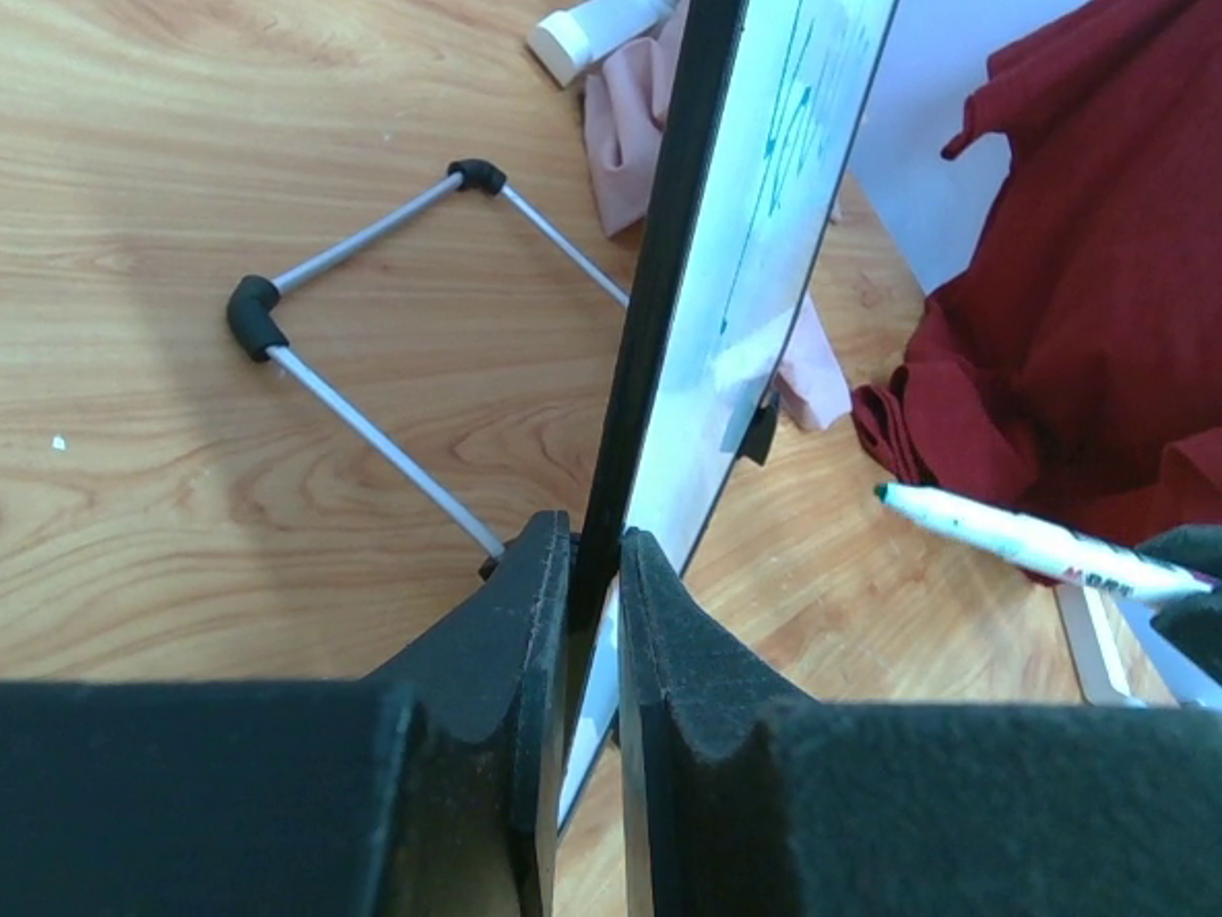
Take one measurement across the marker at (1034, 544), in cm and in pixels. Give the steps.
Physical size ≈ 6.6 cm
Opposite edges: (877, 492), (1188, 596)
Size in the image = sqrt((1188 - 877)^2 + (596 - 492)^2) = 328 px
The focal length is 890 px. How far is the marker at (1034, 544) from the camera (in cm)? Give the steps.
Distance = focal length * physical size / size in the image = 890 * 6.6 / 328 = 17.9 cm
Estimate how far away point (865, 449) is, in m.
0.51
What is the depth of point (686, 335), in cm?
12.7
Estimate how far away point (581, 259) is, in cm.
37.8
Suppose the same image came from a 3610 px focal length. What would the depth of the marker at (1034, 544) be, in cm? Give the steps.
Distance = focal length * physical size / size in the image = 3610 * 6.6 / 328 = 72.6 cm
